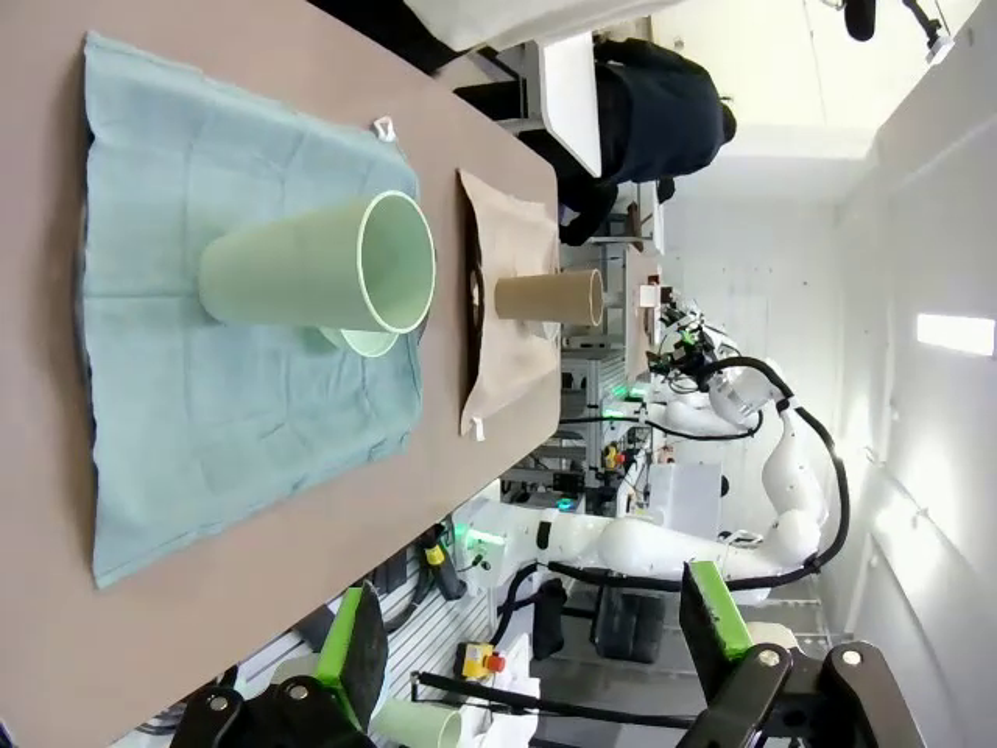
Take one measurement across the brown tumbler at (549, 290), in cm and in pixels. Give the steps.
Actual span ~ 6.9 cm
Endpoints: (549, 275), (549, 320)
Apparent span = 320 - 275 = 45 px
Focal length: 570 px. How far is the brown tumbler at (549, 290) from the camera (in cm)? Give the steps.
Depth = focal length * actual span / apparent span = 570 * 6.9 / 45 = 87.4 cm
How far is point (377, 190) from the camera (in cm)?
55.7
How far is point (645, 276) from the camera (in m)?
2.813
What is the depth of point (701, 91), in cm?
164.8
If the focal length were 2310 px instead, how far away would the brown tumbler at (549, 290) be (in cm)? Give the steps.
Depth = focal length * actual span / apparent span = 2310 * 6.9 / 45 = 354.2 cm
